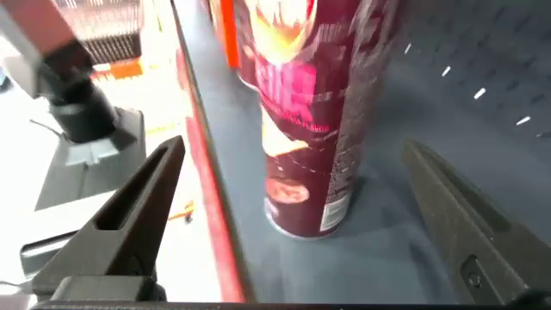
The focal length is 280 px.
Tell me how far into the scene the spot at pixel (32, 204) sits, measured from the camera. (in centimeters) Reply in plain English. Looking through the camera, the spot at pixel (32, 204) is about 38.4 cm away.
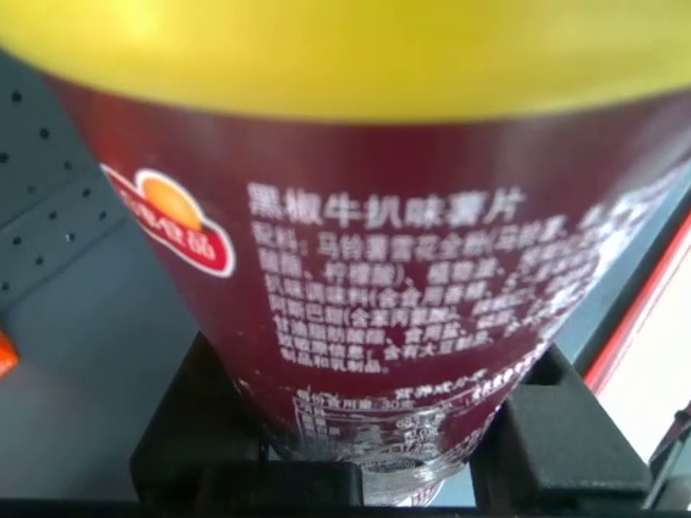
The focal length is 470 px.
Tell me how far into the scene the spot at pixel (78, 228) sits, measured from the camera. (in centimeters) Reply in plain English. Looking through the camera, the spot at pixel (78, 228) is about 29.9 cm away.
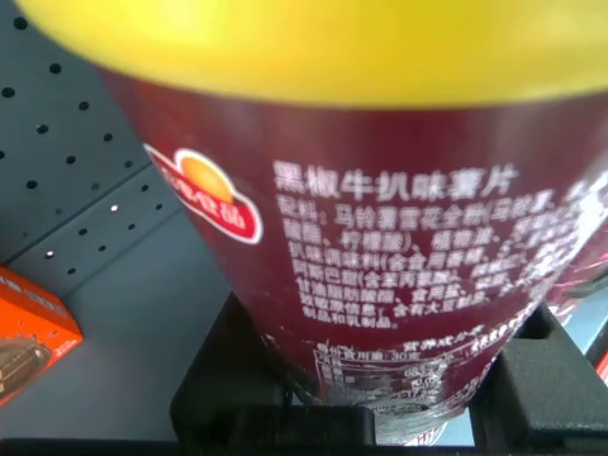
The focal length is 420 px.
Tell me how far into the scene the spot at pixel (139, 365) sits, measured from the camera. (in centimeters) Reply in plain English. Looking through the camera, the spot at pixel (139, 365) is about 27.5 cm away.
